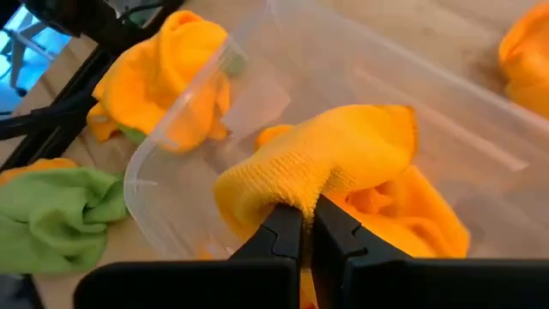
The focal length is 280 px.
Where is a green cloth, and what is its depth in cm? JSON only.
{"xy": [62, 202], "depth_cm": 33.9}
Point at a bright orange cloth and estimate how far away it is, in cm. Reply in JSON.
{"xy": [525, 43], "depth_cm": 24.1}
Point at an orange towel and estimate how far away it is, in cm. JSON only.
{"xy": [143, 82], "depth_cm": 35.8}
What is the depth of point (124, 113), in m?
0.350
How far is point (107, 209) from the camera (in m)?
0.377
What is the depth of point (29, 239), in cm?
36.0
